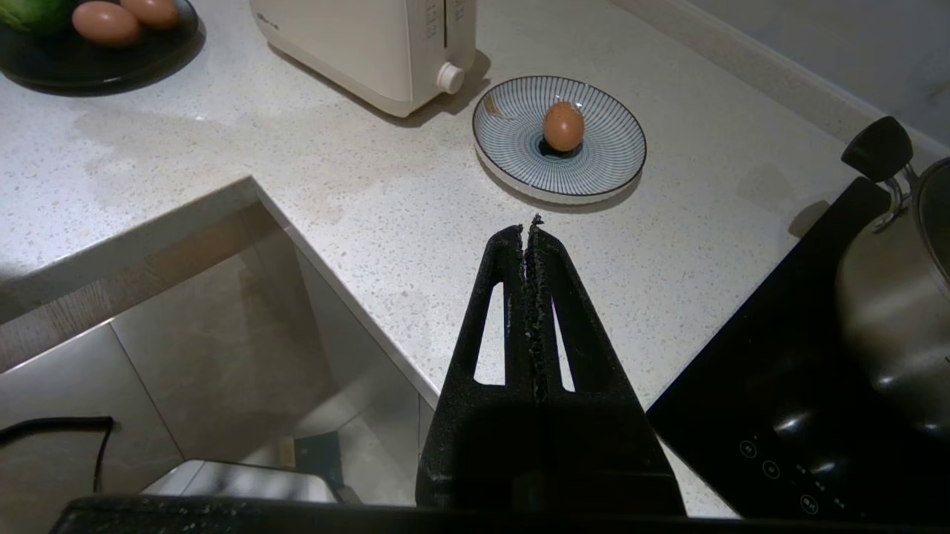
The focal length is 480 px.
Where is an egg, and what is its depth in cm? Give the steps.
Position in the image: (562, 117)
Edges: (563, 101), (563, 151)
Size in pixels = 151 - 101 = 50 px
Real size ~ 5.0 cm
Distance = focal length * real size / size in pixels = 480 * 5.0 / 50 = 48.0 cm
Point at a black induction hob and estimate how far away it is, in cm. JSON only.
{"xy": [770, 416], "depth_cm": 36.4}
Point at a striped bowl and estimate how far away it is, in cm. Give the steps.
Position in the image: (585, 175)
Edges: (473, 119), (643, 161)
Size in pixels = sqrt((643 - 473)**2 + (161 - 119)**2) = 175 px
Real size ~ 18.0 cm
Distance = focal length * real size / size in pixels = 480 * 18.0 / 175 = 49.4 cm
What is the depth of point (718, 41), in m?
0.649
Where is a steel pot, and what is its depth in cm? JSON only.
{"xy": [892, 282], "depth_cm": 34.7}
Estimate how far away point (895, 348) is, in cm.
34.4
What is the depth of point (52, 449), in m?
1.060
